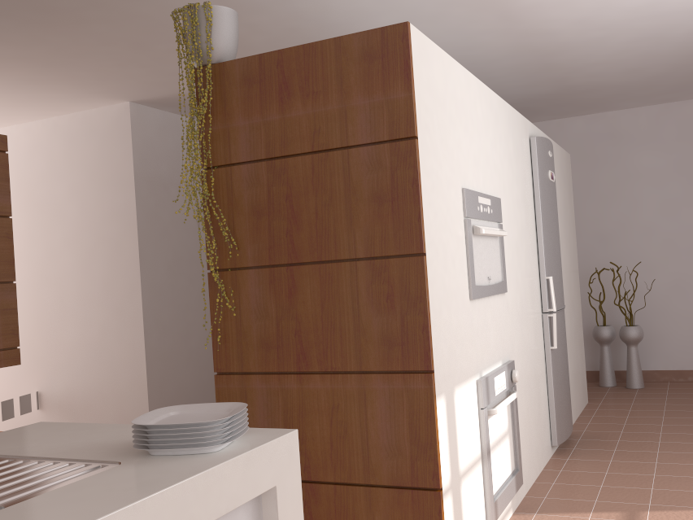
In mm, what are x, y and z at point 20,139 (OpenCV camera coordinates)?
(-2534, -937, 5693)

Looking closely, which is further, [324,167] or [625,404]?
[625,404]

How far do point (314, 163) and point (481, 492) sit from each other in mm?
1455

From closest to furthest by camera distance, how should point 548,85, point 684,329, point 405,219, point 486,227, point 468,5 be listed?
point 405,219, point 486,227, point 468,5, point 548,85, point 684,329

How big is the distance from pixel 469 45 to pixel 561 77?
1236 mm

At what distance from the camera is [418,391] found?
2461mm

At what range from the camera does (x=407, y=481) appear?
2482 millimetres

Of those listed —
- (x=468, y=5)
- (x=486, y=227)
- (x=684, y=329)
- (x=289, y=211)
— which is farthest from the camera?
(x=684, y=329)

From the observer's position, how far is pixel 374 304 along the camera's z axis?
99.5 inches

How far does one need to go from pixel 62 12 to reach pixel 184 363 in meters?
2.85

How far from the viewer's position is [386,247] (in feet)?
8.23

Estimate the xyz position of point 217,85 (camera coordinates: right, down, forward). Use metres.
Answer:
(-0.50, -0.68, 2.81)

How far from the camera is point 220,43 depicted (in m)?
2.80

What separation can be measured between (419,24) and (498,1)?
1.55 ft

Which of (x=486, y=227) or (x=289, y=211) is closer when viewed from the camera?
(x=289, y=211)

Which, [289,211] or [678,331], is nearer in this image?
[289,211]

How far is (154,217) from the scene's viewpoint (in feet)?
17.6

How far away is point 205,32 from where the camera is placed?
2.78 meters

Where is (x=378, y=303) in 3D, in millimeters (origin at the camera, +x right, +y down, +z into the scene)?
(113, 151, 2522)

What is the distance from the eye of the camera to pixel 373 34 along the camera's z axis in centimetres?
252

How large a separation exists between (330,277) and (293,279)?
155 mm

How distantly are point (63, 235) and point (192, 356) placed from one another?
1.33 meters

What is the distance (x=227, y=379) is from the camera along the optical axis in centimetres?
280
